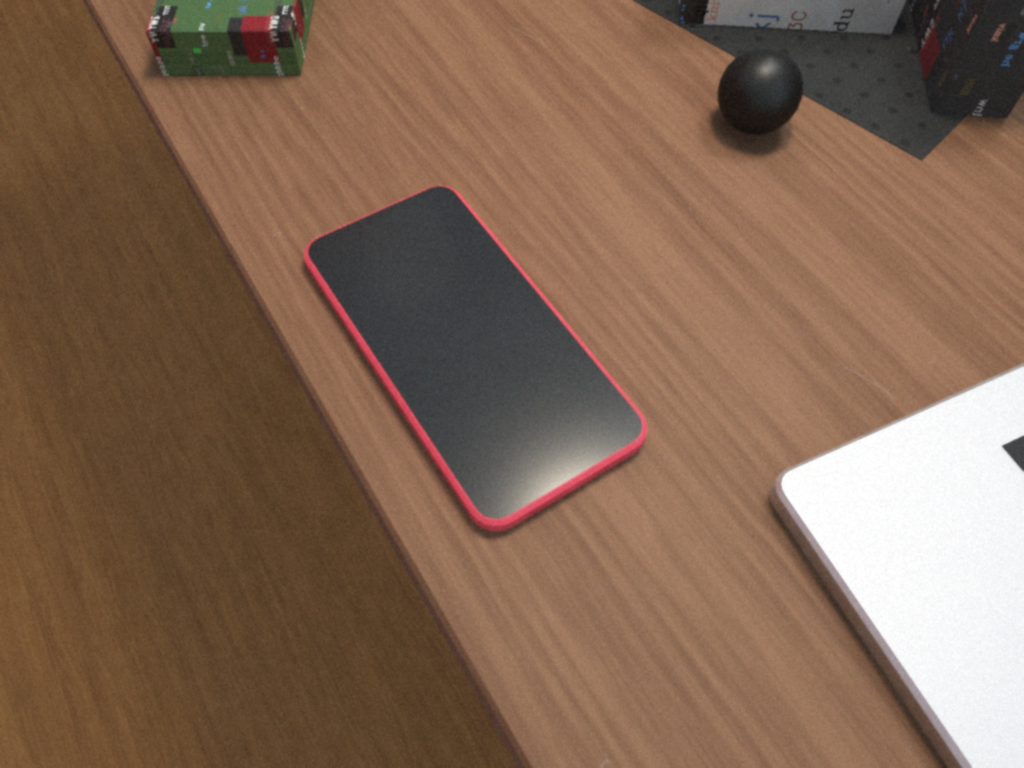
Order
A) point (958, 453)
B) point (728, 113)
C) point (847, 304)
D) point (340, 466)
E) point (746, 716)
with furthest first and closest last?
point (340, 466) → point (728, 113) → point (847, 304) → point (958, 453) → point (746, 716)

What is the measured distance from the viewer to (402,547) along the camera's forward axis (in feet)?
1.001

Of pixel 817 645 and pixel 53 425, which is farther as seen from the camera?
pixel 53 425

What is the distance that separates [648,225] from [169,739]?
915mm

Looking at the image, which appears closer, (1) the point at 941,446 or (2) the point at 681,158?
(1) the point at 941,446

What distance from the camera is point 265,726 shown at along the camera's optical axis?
3.296ft

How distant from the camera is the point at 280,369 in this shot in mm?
1272

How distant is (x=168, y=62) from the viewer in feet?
1.418

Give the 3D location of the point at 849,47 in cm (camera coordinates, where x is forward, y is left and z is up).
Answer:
(45.4, -18.3, 18.2)

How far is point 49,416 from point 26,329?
6.90 inches

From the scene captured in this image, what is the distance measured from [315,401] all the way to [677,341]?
152mm

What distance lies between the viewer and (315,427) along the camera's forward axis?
1.219 m

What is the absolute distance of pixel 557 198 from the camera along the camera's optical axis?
39.5cm

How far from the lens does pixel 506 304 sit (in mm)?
352

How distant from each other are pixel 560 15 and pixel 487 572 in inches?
12.73

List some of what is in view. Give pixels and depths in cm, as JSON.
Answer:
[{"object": "phone", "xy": [474, 356], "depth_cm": 33.8}]

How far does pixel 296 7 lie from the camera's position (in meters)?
0.431

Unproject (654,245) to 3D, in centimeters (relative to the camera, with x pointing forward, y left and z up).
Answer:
(38.0, -6.5, 6.3)
